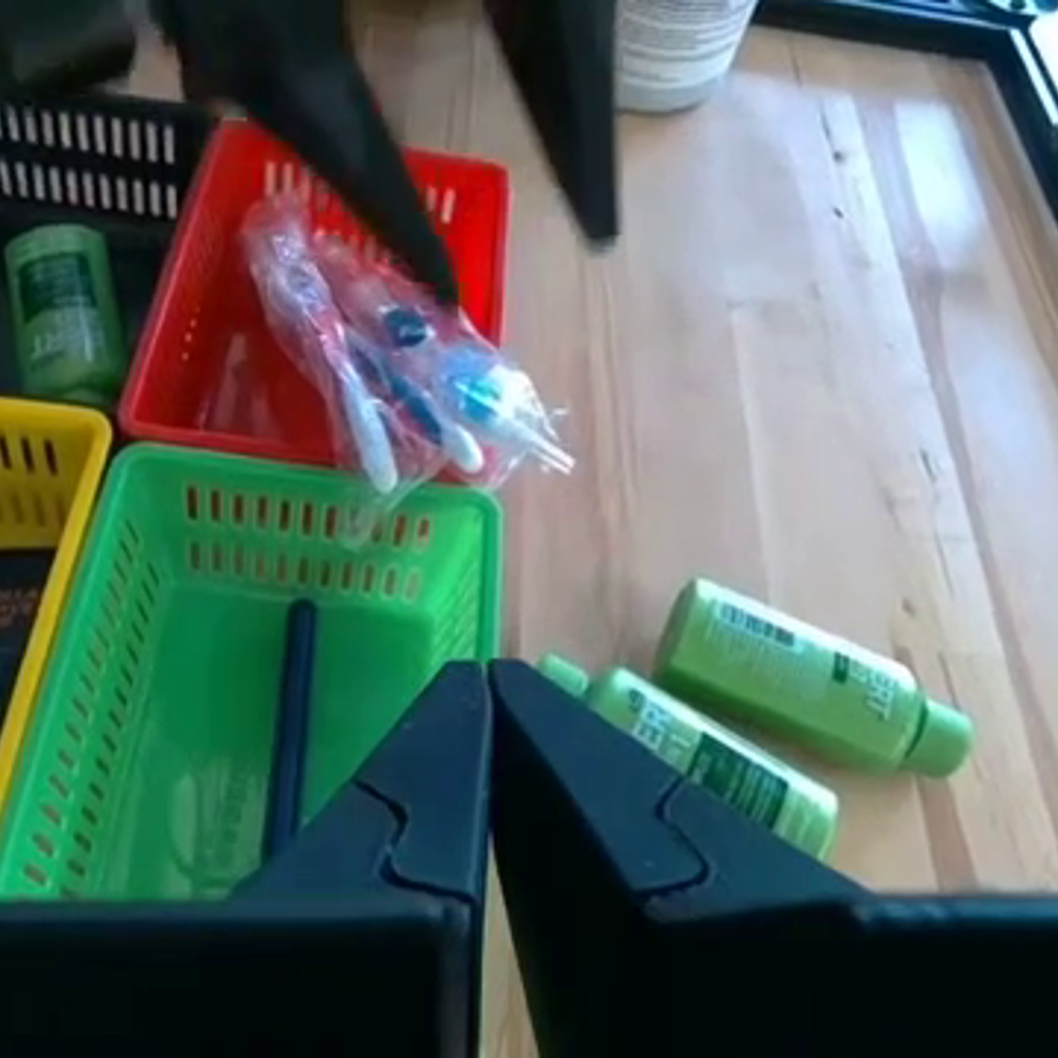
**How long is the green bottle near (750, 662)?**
100 millimetres.

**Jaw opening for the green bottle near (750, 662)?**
36 millimetres.

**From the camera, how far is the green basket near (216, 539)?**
301 millimetres.

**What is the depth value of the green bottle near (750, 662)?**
302 millimetres.

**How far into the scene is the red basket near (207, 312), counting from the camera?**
353 millimetres.

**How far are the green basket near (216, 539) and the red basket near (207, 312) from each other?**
99 millimetres.

